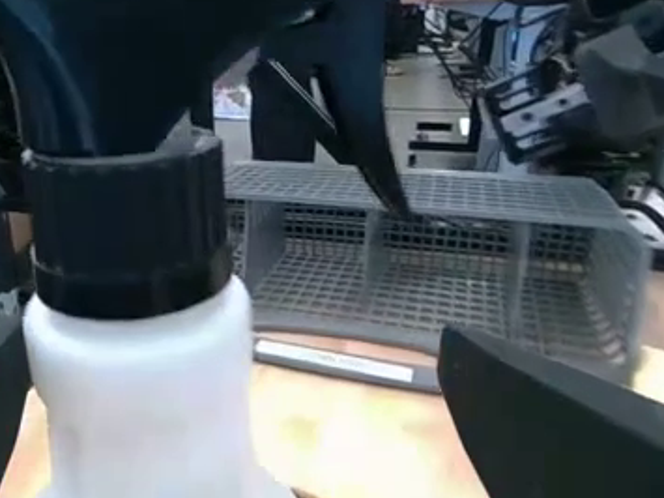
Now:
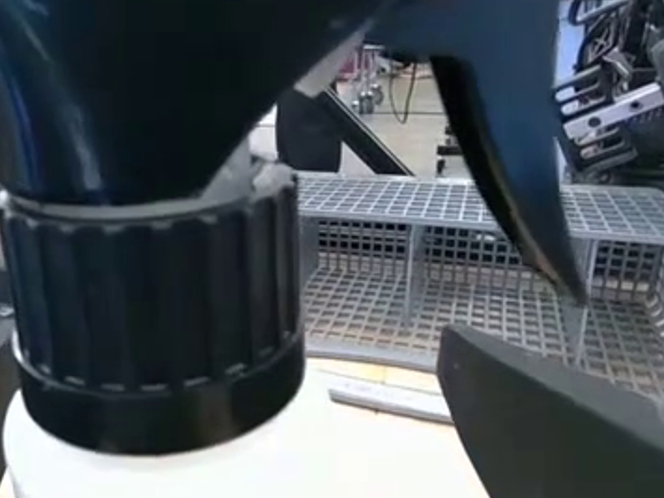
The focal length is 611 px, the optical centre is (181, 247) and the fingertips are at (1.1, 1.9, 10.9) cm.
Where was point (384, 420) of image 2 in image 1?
[343, 385]
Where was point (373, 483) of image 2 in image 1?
[332, 440]
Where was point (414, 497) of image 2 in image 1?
[367, 451]
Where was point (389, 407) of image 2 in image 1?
[349, 374]
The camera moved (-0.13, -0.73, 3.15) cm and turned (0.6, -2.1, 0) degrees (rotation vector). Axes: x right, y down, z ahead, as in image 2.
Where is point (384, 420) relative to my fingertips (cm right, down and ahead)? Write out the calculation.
In image 1: (343, 385)
Lens distortion: small
Without the rotation = (343, 385) rotated by (-0.6, 2.1, 0) degrees = (368, 393)
Disparity in y = 393 - 420 = -27 px
Pixels from centre = 393 - 247 = 146 px
Depth = (focal length * move down - pixels from centre * move ahead) / disparity = (611 * (-0.73) - 146 * 3.15) / (-27) = (-446.03 - 459.9) / (-27) = -905.93 / (-27) = 33.6 cm
Right of the camera = (x - centre x) * depth / focal length = (384 - 181) * 33.6 / 611 = 11.2 cm
Down from the camera = (y - centre y) * depth / focal length = (420 - 247) * 33.6 / 611 = 9.5 cm
From the fingertips = (right, down, depth) - fingertips = (11.2, 9.5, 33.6) - (1.1, 1.9, 10.9) = (10.1, 7.6, 22.7) cm
Between the fingers? no
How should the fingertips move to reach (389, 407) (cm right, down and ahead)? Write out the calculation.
In image 1: (349, 374)
Lens distortion: small
Without the rotation = (349, 374) rotated by (-0.6, 2.1, 0) degrees = (374, 382)
Disparity in y = 382 - 407 = -25 px
Pixels from centre = 382 - 247 = 135 px
Depth = (focal length * move down - pixels from centre * move ahead) / disparity = (611 * (-0.73) - 135 * 3.15) / (-25) = (-446.03 - 425.25) / (-25) = -871.28 / (-25) = 34.9 cm
Right of the camera = (x - centre x) * depth / focal length = (389 - 181) * 34.9 / 611 = 11.9 cm
Down from the camera = (y - centre y) * depth / focal length = (407 - 247) * 34.9 / 611 = 9.1 cm
From the fingertips = (right, down, depth) - fingertips = (11.9, 9.1, 34.9) - (1.1, 1.9, 10.9) = (10.8, 7.2, 24.0) cm
Between the fingers? no
